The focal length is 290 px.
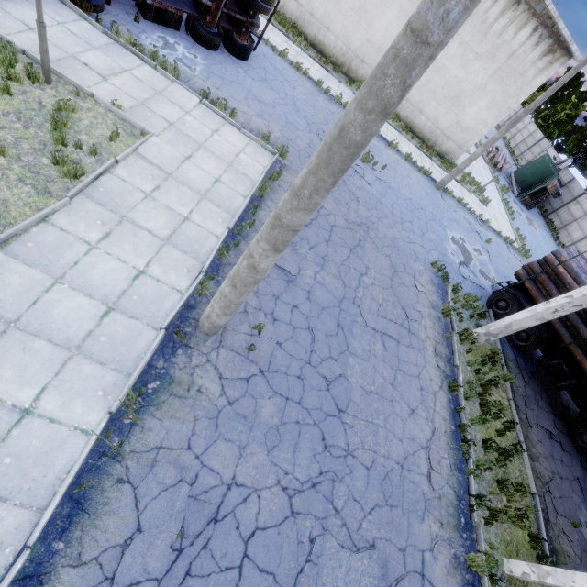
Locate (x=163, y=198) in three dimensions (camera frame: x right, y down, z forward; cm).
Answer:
(-329, -241, 745)

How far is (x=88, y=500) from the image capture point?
4.24 metres

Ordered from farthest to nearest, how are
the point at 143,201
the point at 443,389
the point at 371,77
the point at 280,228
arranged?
1. the point at 443,389
2. the point at 143,201
3. the point at 280,228
4. the point at 371,77

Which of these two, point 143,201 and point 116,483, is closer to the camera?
point 116,483

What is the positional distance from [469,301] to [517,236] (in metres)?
14.0

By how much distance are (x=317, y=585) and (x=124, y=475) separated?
3.88m

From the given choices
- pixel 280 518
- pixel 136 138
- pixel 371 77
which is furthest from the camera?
pixel 136 138

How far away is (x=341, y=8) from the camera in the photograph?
1756 centimetres

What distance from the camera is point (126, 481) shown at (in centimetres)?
454

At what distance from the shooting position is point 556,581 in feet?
21.4

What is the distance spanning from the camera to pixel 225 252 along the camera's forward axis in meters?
7.29

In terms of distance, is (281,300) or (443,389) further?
(443,389)

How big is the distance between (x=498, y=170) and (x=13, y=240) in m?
39.0

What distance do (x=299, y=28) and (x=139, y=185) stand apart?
1870 centimetres

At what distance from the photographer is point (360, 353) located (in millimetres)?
8367

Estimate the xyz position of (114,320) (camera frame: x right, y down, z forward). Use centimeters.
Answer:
(-338, 51, 553)

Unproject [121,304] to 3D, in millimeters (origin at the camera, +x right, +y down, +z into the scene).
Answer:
(-3362, 206, 5738)

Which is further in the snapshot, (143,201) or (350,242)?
(350,242)

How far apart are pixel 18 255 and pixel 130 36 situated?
8468 millimetres

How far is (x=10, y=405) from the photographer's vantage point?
169 inches

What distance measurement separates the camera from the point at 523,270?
12570 millimetres

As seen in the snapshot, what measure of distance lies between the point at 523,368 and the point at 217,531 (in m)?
13.9

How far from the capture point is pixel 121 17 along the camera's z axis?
1020 cm
